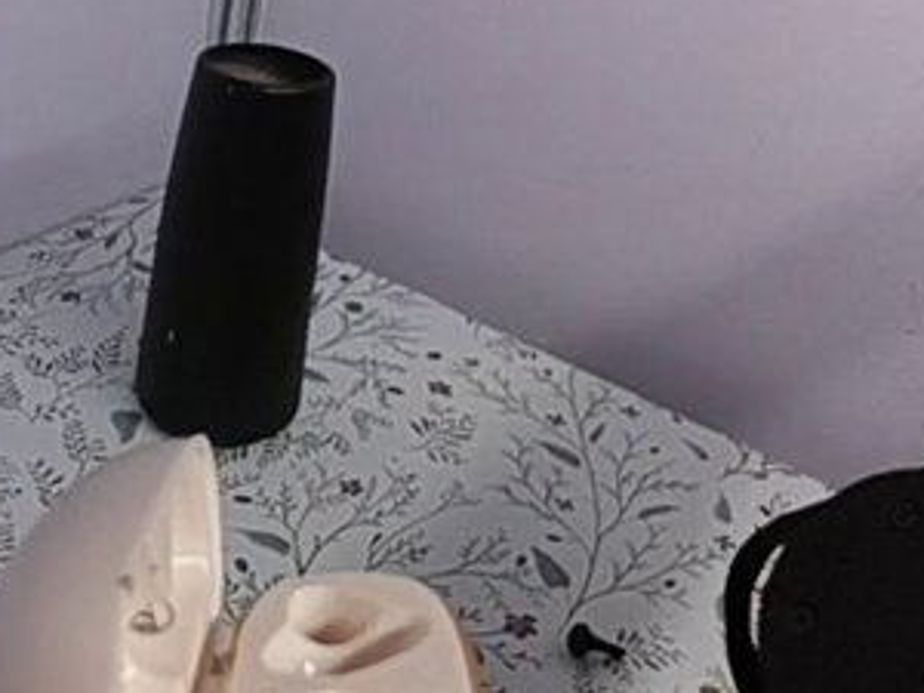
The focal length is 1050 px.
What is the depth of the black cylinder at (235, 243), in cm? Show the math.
Actual span ≈ 8.4 cm
Edges: (158, 234), (317, 254)
Span in pixels = sqrt((317 - 158)^2 + (254 - 234)^2) = 160 px
Distance from the camera = focal length * actual span / span in pixels = 1050 * 8.4 / 160 = 55.1 cm
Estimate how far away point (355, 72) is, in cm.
81.6
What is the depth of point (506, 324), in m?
0.82
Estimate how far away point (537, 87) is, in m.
0.74
